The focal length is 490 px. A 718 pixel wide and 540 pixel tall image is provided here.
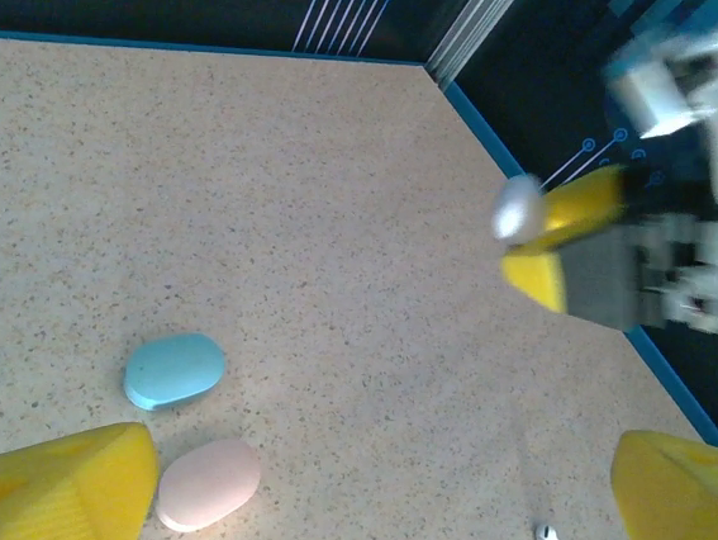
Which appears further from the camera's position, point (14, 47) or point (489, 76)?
point (489, 76)

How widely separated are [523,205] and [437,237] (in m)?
0.281

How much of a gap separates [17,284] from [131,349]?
79mm

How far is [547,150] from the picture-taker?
708mm

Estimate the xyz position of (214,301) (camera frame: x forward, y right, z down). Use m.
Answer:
(0.371, -0.107, 0.023)

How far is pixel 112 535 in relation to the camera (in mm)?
81

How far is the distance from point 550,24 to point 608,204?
513 millimetres

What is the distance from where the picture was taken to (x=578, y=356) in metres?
0.543

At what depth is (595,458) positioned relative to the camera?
47.0cm

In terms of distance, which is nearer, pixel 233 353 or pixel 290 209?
pixel 233 353

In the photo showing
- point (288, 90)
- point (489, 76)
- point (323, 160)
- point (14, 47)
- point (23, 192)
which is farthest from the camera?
point (489, 76)

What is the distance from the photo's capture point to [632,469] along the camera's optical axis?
8.3 cm

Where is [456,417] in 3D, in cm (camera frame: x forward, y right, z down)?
(41.8, 8.4, 12.6)

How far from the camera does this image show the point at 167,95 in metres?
0.463

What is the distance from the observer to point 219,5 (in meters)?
0.517

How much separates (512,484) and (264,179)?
1.138 ft

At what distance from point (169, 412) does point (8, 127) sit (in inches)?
9.62

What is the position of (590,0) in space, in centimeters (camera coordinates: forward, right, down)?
(62.0, 29.9, -34.7)

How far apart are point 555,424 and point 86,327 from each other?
41.0cm

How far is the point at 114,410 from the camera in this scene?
0.300 m

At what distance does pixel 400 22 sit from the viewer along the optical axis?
67.8 centimetres

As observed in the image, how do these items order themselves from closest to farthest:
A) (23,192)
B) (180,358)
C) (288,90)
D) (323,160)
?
(180,358) < (23,192) < (323,160) < (288,90)

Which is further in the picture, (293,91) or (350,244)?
(293,91)
